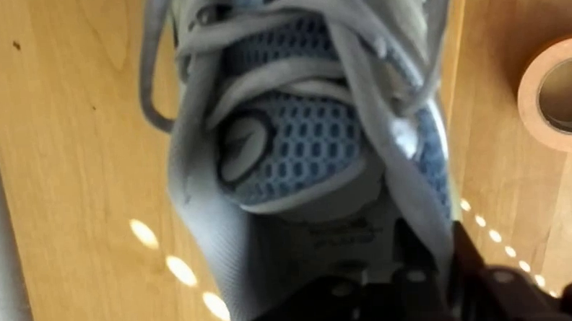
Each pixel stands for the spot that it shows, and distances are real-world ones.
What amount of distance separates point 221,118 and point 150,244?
17.6cm

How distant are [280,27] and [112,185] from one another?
0.604ft

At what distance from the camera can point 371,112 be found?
134 millimetres

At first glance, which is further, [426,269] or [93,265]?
[93,265]

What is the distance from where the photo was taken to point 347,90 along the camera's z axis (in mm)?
138

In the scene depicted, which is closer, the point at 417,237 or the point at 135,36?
the point at 417,237

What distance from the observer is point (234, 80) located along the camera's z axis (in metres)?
0.145

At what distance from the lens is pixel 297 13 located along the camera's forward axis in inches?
5.61

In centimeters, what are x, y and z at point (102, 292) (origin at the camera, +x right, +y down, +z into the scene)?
(-11.0, 8.1, 32.5)

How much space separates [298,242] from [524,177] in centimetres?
54.8

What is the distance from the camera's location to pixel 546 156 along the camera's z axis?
0.603m

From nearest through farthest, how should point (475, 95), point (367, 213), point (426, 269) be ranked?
point (426, 269)
point (367, 213)
point (475, 95)

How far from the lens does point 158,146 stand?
0.277m

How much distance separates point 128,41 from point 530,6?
0.466m

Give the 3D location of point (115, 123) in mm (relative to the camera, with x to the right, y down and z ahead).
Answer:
(-87, -18, 282)

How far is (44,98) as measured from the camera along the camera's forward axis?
29.4 centimetres

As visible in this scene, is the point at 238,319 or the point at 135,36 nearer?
the point at 238,319

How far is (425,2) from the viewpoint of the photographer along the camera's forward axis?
15.2cm

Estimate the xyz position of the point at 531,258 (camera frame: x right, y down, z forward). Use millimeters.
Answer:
(312, 126, 646)

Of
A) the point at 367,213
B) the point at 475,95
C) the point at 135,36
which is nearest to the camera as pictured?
the point at 367,213

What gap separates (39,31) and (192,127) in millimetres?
178

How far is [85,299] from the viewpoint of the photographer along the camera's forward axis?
33.2cm
